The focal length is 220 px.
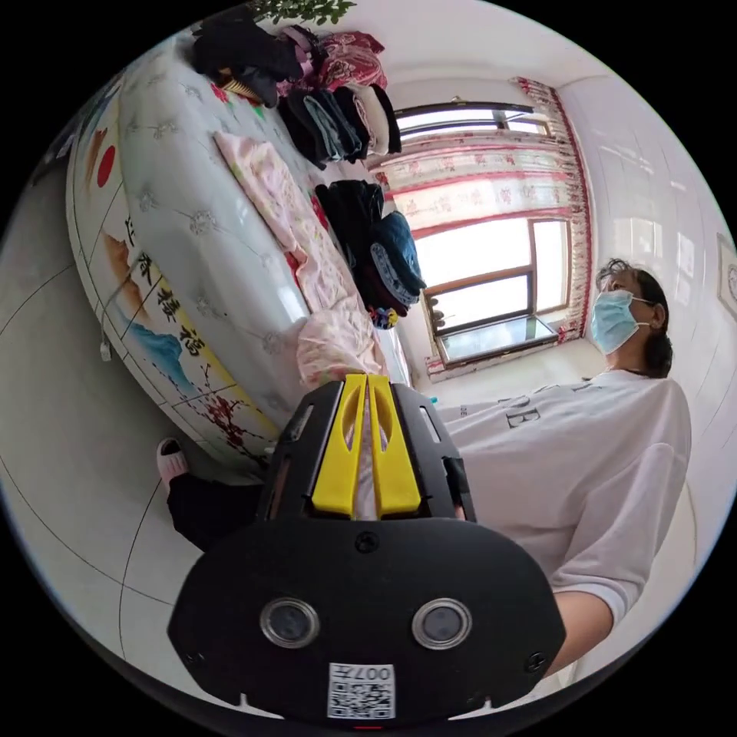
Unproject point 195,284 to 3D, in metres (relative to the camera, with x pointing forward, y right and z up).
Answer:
(0.213, -0.233, 0.120)

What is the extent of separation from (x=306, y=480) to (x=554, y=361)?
302.4 cm

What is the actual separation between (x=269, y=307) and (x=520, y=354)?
8.729 ft

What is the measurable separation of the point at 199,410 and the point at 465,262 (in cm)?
253.8

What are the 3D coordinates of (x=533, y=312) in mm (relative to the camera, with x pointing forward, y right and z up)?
(2300, 2115, 826)

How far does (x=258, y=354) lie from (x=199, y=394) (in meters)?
0.219

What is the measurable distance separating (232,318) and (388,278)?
0.716 meters

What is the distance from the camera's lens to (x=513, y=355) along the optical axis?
84.82 inches

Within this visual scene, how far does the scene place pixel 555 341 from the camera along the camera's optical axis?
1.974 m

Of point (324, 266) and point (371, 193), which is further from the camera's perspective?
point (371, 193)

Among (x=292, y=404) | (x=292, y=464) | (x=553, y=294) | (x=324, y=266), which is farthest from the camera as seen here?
(x=553, y=294)

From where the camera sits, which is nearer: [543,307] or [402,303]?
[402,303]

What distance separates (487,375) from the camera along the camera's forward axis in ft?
7.593

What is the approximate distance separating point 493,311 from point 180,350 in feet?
9.686

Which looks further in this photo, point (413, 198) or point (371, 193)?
point (413, 198)

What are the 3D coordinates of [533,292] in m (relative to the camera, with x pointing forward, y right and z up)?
(2.132, 2.011, 1.044)

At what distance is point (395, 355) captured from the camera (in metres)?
1.548

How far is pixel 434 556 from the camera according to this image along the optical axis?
0.042 m

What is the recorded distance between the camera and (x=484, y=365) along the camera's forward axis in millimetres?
2253

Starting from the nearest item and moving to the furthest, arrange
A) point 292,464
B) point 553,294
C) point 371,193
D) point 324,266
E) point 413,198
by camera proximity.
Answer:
point 292,464, point 324,266, point 371,193, point 413,198, point 553,294

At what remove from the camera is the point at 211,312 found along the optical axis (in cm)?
24.0

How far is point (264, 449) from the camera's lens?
463mm

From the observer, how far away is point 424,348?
2.505 metres
